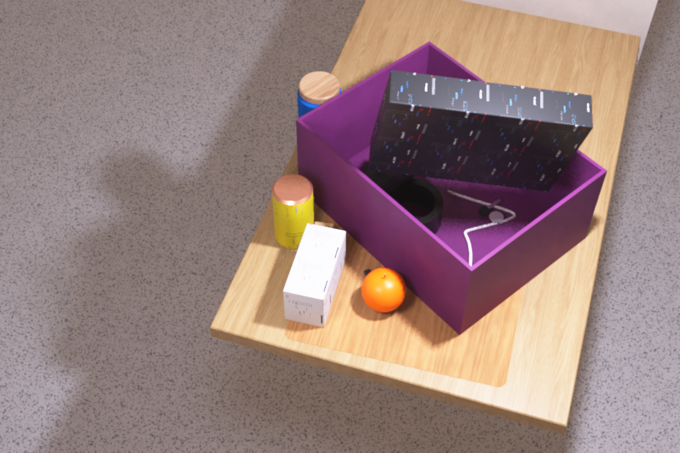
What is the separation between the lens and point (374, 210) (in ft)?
5.08

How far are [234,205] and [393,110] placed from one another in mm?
1178

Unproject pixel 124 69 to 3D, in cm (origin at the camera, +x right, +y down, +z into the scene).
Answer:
(-61.8, -45.0, 282.1)

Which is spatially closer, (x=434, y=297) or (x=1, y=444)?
(x=434, y=297)

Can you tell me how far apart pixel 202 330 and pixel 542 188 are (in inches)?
39.25

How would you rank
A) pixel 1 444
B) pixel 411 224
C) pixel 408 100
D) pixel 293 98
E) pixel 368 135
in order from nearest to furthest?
pixel 408 100 → pixel 411 224 → pixel 368 135 → pixel 1 444 → pixel 293 98

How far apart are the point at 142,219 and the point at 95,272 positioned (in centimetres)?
18.9

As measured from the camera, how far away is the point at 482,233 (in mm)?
1666

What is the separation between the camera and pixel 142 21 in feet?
9.70

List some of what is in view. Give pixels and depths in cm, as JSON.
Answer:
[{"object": "key", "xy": [486, 209], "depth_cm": 169.1}]

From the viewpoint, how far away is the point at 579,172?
1.58 meters

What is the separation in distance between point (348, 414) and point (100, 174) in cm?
94.7

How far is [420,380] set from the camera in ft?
4.89

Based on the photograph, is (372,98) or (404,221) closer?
(404,221)

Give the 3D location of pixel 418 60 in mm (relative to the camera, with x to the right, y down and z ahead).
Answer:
(137, -291, 1725)

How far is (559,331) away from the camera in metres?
1.55

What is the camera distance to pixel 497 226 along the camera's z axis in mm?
1676

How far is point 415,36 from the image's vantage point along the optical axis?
199.0 centimetres
